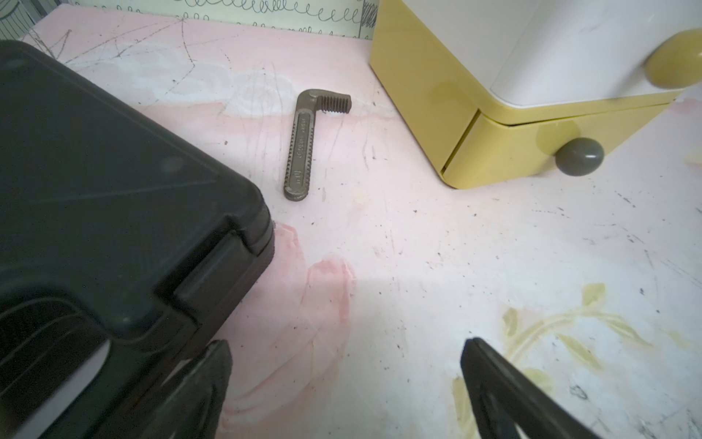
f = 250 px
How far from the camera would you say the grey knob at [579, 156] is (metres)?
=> Its depth is about 0.186 metres.
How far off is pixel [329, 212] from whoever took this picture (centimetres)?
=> Looks like 18.3 centimetres.
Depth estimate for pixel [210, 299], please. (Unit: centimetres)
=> Estimated at 10.0 centimetres.
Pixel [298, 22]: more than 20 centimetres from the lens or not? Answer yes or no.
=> Yes.
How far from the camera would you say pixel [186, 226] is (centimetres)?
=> 9.3 centimetres.
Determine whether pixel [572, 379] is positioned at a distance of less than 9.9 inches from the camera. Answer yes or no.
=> Yes.
